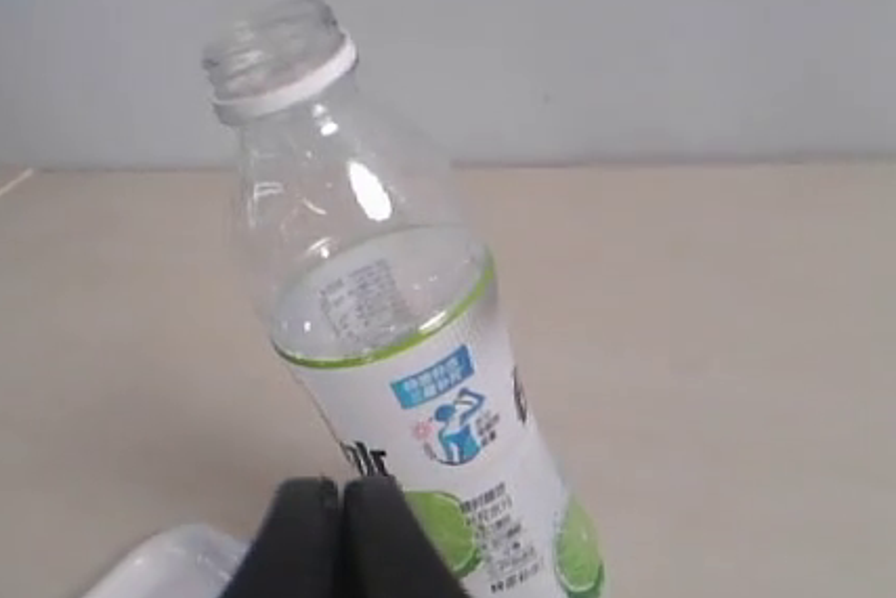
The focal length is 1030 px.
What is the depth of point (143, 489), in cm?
50.2
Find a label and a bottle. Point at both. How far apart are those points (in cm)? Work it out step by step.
Label: at (429, 414), depth: about 28.5 cm
Bottle: at (368, 271), depth: about 27.3 cm
Gap across the image: about 4.3 cm
Depth gap = 28.5 - 27.3 = 1.2 cm
Total distance = sqrt(gap across the image^2 + depth gap^2) = sqrt(4.3^2 + 1.2^2) = 4.5 cm
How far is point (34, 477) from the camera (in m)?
0.55
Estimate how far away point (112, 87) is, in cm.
77.5
